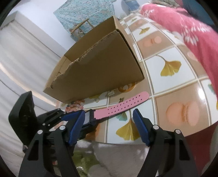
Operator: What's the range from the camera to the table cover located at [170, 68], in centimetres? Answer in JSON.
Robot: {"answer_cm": 12.4}
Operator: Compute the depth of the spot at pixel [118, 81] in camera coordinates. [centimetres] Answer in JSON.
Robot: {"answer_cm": 17.1}
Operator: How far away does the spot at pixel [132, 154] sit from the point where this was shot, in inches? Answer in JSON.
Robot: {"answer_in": 4.4}
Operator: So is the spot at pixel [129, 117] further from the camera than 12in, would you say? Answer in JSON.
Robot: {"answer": false}
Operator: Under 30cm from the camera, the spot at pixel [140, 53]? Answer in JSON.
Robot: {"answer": true}
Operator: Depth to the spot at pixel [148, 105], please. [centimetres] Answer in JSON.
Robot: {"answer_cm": 12.9}
